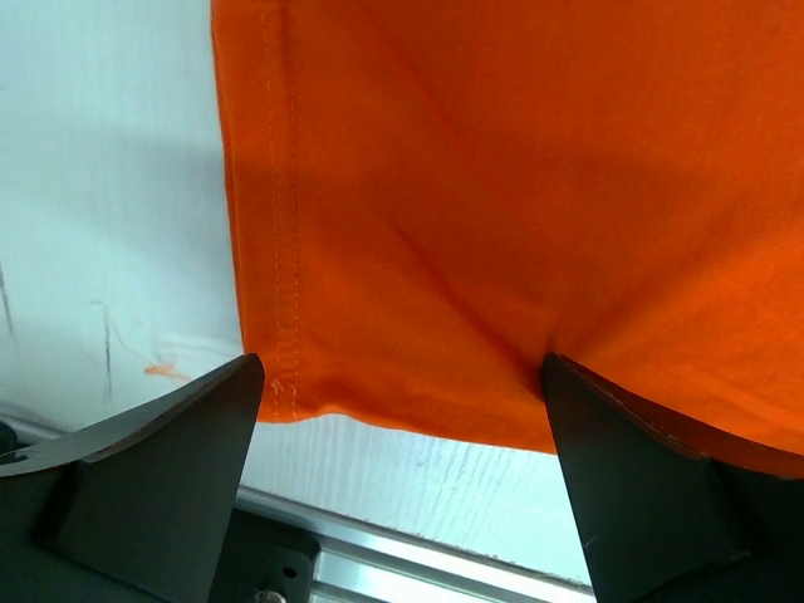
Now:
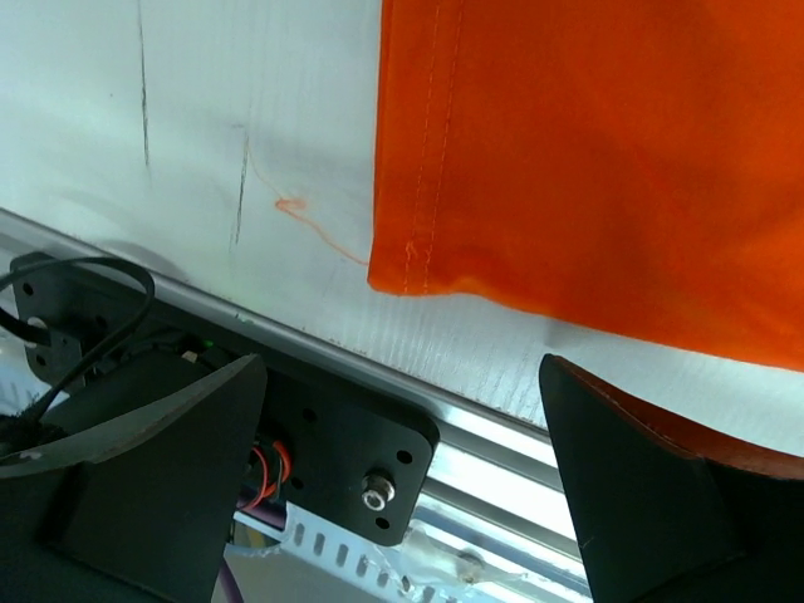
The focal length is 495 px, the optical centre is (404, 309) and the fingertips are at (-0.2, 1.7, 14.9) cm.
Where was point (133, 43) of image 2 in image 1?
out of view
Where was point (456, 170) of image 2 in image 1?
[310, 313]
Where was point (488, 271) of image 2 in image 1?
[350, 396]
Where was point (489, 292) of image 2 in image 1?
[353, 413]
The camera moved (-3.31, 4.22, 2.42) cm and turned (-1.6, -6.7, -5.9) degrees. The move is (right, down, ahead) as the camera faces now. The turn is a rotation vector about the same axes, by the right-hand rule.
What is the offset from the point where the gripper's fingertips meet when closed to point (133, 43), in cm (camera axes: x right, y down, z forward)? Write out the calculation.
Match in image 1: out of view, so can't triangulate
Depth ~ 15.9 cm
Right of the camera ~ -8.8 cm
Down from the camera ~ -8.7 cm
From the fingertips = (right, down, depth) - fingertips = (-8.8, -8.7, 15.9) - (-0.2, 1.7, 14.9) = (-8.6, -10.4, 1.0) cm
Between the fingers? no
